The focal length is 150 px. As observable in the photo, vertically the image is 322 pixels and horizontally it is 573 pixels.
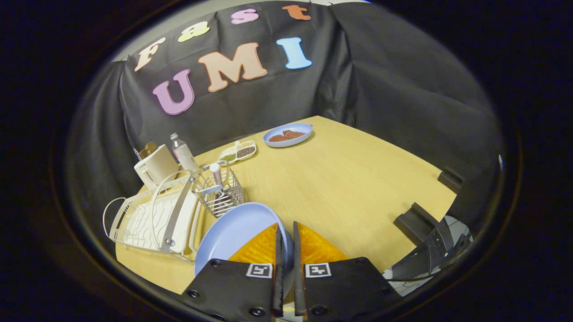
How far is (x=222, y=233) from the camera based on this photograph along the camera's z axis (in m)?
0.193

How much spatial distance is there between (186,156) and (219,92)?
494mm

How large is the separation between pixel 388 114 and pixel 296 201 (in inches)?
34.79

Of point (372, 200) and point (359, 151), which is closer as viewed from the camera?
point (372, 200)

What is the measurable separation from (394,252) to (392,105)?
92.0cm

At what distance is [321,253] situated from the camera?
0.256 feet

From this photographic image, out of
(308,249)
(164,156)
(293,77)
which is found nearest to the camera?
(308,249)

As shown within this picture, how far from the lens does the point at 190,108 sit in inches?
27.63

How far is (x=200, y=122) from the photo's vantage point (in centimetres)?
76.6

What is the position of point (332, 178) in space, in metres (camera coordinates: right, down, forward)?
(0.113, 0.047, 0.346)

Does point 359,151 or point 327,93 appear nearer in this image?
point 359,151

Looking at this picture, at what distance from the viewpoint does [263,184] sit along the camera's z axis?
37.7 cm

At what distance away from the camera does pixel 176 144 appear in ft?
1.480

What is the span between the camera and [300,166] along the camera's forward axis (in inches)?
16.34

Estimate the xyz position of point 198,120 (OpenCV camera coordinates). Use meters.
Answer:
(-0.535, -0.287, 0.756)

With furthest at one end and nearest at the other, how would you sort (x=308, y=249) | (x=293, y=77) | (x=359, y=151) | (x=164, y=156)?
(x=293, y=77) > (x=164, y=156) > (x=359, y=151) > (x=308, y=249)

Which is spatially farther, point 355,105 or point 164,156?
point 355,105

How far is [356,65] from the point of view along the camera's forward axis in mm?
742

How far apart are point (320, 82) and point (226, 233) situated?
98.1cm

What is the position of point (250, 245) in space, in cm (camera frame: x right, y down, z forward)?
(-2.7, 7.3, 9.3)

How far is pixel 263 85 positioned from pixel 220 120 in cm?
35.1

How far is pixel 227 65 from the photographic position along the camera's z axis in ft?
2.100

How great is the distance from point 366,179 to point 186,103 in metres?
0.994
